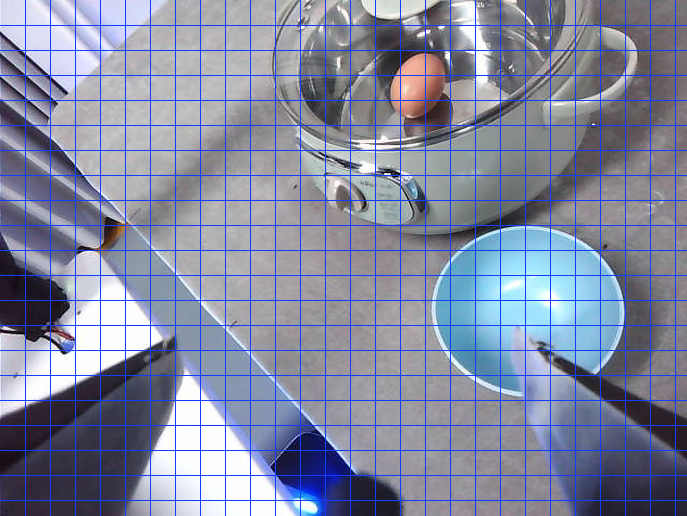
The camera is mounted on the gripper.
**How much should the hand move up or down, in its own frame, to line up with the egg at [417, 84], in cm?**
Up by 6.0 cm

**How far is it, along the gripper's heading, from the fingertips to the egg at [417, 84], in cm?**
31.1 cm

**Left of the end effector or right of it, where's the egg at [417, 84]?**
Right

